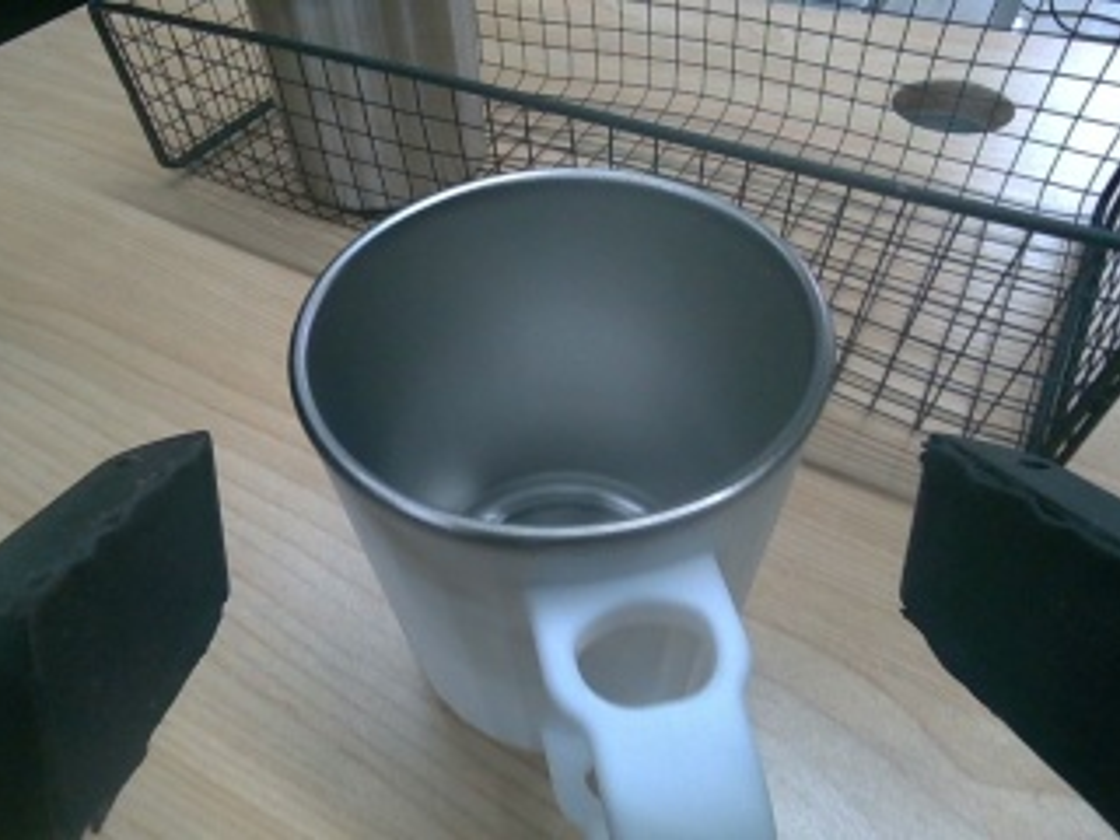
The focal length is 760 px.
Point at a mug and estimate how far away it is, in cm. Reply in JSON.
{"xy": [565, 358], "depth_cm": 18.3}
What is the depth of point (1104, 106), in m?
0.33
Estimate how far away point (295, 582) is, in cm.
21.3
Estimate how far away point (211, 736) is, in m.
0.19
